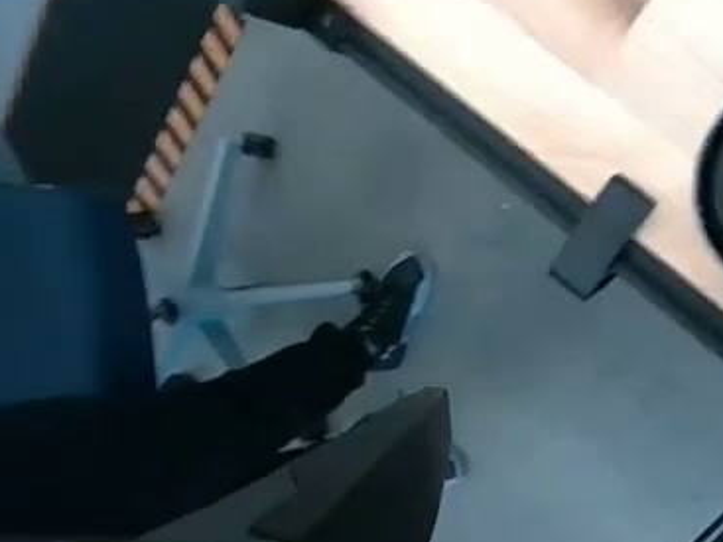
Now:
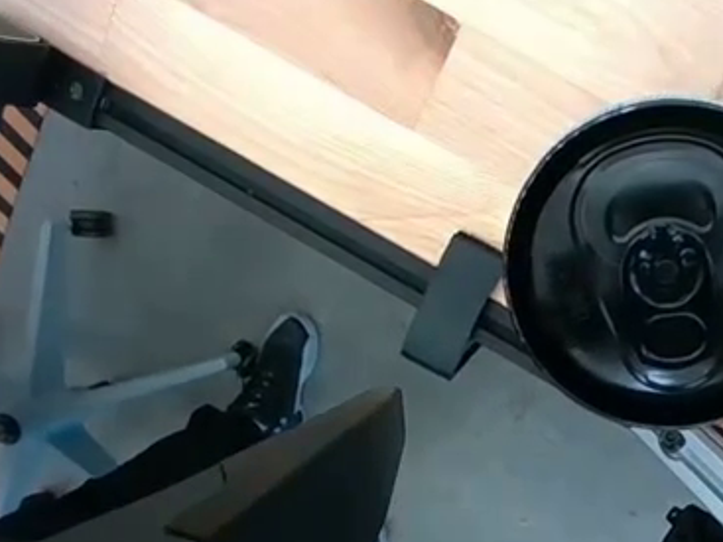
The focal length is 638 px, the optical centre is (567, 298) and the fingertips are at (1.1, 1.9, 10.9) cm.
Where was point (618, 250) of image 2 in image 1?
out of view
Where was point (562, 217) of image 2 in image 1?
out of view
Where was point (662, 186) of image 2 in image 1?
out of view
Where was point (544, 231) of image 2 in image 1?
out of view
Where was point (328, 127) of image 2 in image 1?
[519, 72]
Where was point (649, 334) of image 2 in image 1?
out of view
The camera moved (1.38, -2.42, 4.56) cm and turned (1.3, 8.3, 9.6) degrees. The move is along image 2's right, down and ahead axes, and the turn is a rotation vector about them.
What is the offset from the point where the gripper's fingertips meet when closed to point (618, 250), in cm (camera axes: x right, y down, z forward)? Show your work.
In image 1: out of view, so can't triangulate
Estimated depth ≈ 10.8 cm
Right of the camera = (x - centre x) × depth / focal length = (618 - 567) × 10.8 / 638 = 0.9 cm
Down from the camera = (y - centre y) × depth / focal length = (250 - 298) × 10.8 / 638 = -0.8 cm
Offset = (right, down, depth) - fingertips = (0.9, -0.8, 10.8) - (1.1, 1.9, 10.9) = (-0.2, -2.7, -0.1) cm
If I closed now, would that point be between the fingertips? no
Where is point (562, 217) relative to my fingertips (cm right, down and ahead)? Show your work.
In image 1: out of view, so can't triangulate
Estimated depth ≈ 10.9 cm
Right of the camera = (x - centre x) × depth / focal length = (562 - 567) × 10.9 / 638 = -0.1 cm
Down from the camera = (y - centre y) × depth / focal length = (217 - 298) × 10.9 / 638 = -1.4 cm
Offset = (right, down, depth) - fingertips = (-0.1, -1.4, 10.9) - (1.1, 1.9, 10.9) = (-1.2, -3.3, 0.0) cm
If I closed now, would that point be between the fingertips? no
